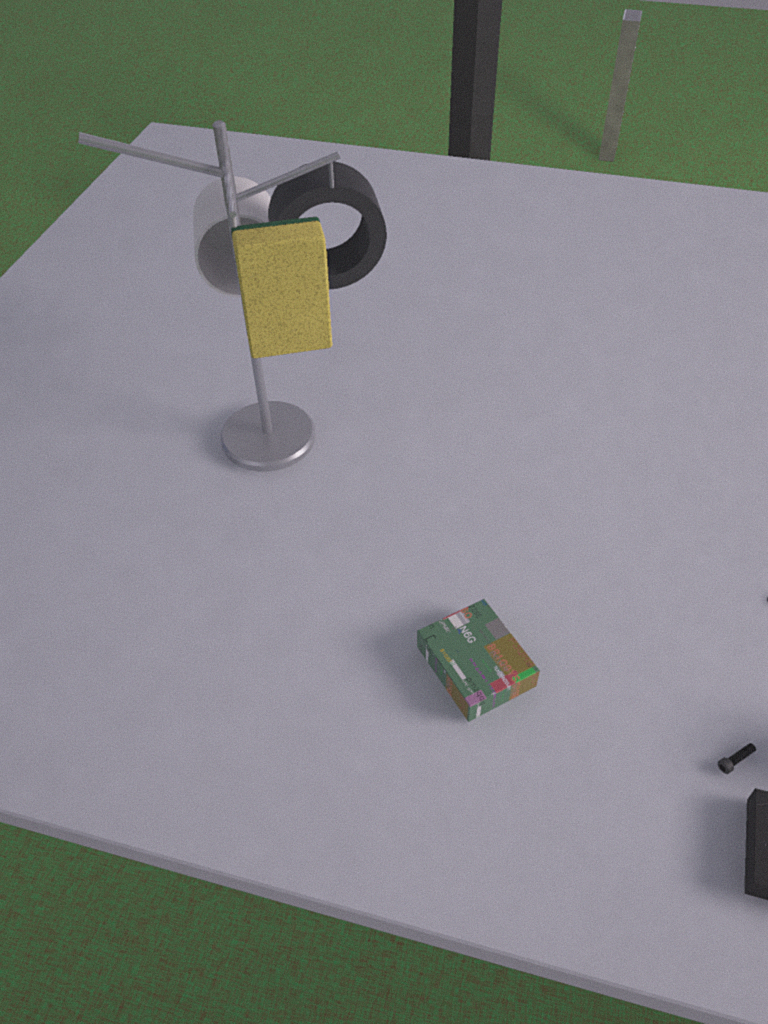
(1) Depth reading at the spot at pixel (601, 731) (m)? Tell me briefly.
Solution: Estimated at 0.749 meters.
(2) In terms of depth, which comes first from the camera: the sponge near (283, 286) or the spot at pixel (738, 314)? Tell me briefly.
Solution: Closer: the sponge near (283, 286)
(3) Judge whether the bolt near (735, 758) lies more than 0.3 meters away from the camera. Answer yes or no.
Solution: Yes
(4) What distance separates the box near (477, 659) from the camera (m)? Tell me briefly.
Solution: Estimated at 0.766 meters.
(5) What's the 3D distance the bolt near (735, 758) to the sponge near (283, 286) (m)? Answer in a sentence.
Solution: I get 0.527 meters.
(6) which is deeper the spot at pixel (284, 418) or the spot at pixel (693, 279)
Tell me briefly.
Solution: Farther: the spot at pixel (693, 279)
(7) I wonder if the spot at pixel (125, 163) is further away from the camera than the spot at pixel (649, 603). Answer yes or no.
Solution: Yes
